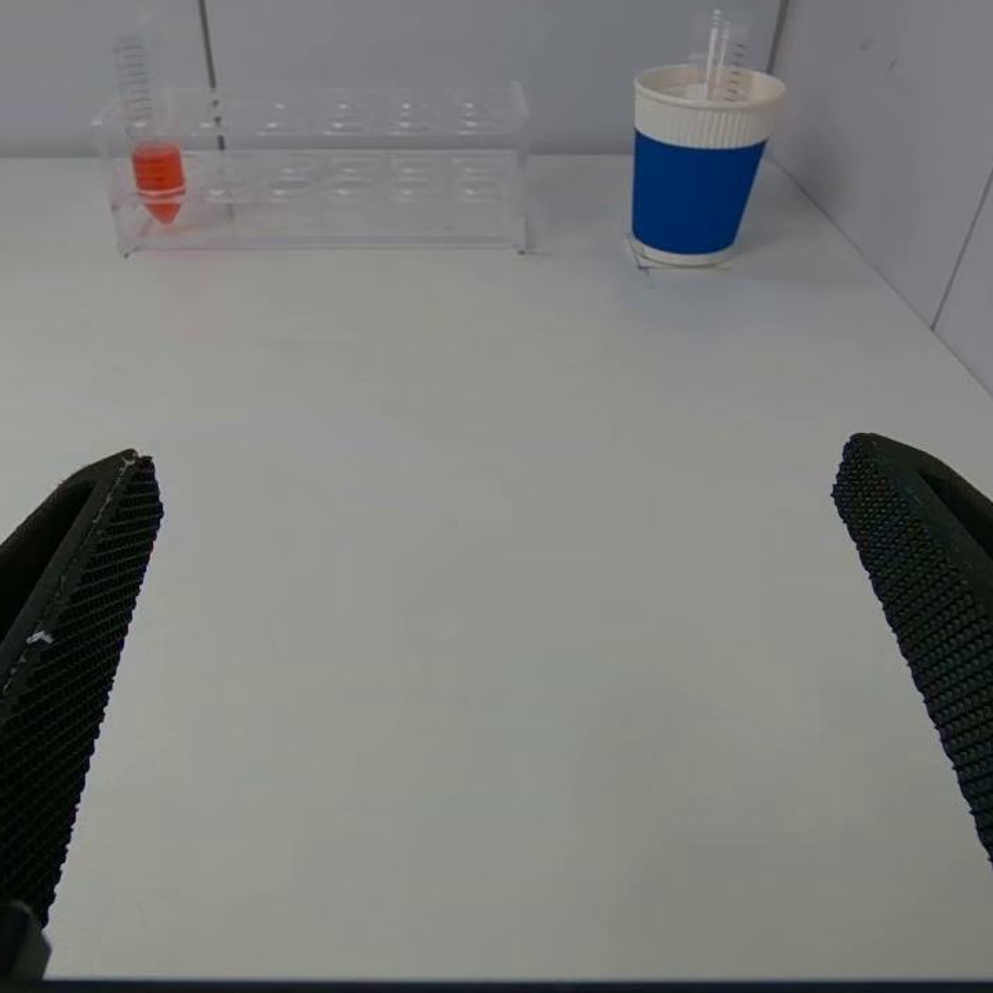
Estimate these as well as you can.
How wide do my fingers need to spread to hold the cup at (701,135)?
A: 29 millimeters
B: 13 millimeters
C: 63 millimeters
C: 63 millimeters

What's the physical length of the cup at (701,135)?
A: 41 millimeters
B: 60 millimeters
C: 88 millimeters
C: 88 millimeters

